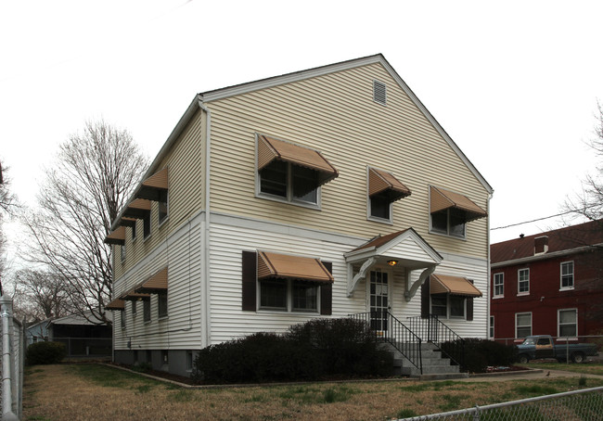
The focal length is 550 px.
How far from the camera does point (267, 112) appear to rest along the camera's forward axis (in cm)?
1519

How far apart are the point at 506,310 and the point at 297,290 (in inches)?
1047

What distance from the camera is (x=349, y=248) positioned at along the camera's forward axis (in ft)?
53.1

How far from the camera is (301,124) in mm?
15922

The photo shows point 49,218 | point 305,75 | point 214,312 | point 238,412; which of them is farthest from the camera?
point 49,218

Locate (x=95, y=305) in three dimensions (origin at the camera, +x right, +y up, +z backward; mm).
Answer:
(-13124, -6046, -34875)

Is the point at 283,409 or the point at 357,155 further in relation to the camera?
the point at 357,155

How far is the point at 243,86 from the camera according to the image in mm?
14742

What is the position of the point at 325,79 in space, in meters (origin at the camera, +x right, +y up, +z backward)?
(0.73, 4.03, -16.86)

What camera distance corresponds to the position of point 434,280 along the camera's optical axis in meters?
18.0

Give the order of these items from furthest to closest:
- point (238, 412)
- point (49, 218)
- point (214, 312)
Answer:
1. point (49, 218)
2. point (214, 312)
3. point (238, 412)

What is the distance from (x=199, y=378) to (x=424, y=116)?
1218cm

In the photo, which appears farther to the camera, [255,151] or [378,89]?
[378,89]

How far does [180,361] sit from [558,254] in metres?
26.7

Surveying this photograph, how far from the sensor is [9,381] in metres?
5.64

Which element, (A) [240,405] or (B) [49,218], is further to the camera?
(B) [49,218]

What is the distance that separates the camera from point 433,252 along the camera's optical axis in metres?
16.2

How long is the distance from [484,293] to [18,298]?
51.6 meters

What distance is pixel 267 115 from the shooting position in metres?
15.2

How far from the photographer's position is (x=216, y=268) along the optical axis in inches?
528

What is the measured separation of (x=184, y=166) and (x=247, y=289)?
4.16m

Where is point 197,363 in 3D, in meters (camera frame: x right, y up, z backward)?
(-2.38, -3.48, -12.51)

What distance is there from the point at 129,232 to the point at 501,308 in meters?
25.9
